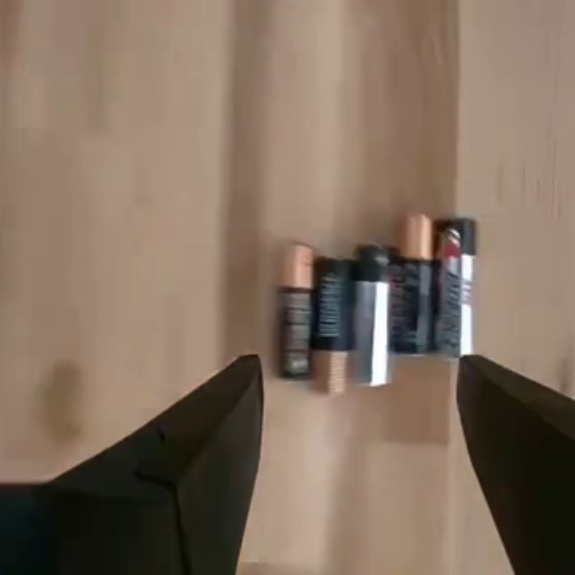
What planar move lines the claw up with the small dark battery near (x=414, y=257), no forward motion? Give it in cm. Just the number. Positive means right and up. Answer: [2.1, 0.4]
How far is the black-and-copper battery near (x=333, y=270) from where the fingertips are? Give it in cm. Just the number. Answer: 7.2
fingertips to the small dark battery near (x=414, y=257), forward component along the approach axis only? Give it in cm. Just the number. Answer: 7.3
